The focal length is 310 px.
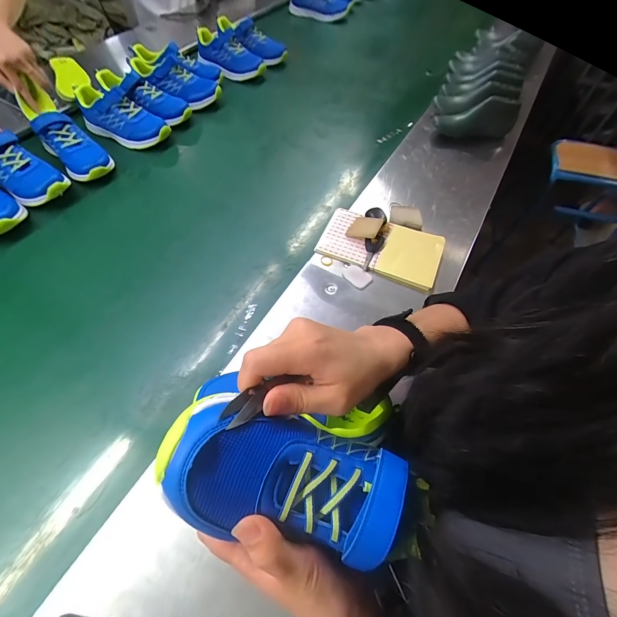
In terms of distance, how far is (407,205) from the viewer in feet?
2.05

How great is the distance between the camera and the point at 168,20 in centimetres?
108.3

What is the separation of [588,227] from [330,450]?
180.1cm

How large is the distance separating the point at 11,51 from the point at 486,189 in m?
1.00

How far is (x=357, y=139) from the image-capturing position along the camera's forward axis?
0.86m

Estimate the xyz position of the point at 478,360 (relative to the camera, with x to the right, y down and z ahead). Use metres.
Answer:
(0.127, 0.039, 0.230)

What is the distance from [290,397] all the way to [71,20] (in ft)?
9.39

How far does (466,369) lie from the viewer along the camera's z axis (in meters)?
0.23

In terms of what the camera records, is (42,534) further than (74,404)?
No

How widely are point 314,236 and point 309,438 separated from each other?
460 millimetres

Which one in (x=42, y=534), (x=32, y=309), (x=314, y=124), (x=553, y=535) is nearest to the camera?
(x=553, y=535)

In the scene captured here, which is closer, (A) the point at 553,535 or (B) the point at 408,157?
(A) the point at 553,535

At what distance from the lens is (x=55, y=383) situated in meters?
0.44

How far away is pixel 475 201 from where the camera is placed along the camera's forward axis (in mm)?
632

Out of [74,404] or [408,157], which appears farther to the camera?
[408,157]

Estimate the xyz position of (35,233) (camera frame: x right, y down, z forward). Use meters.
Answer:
(-0.522, -0.143, 0.584)

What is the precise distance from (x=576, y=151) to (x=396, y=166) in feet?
2.93

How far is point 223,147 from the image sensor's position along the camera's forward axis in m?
0.72

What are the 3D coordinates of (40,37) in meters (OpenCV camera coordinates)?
(-1.622, -1.642, 1.851)

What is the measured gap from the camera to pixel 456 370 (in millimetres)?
232

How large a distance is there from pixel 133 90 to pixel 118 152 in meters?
0.15

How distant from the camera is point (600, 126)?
54.89 inches

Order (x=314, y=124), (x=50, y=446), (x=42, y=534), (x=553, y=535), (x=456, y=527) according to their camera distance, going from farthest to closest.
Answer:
(x=314, y=124)
(x=50, y=446)
(x=42, y=534)
(x=456, y=527)
(x=553, y=535)
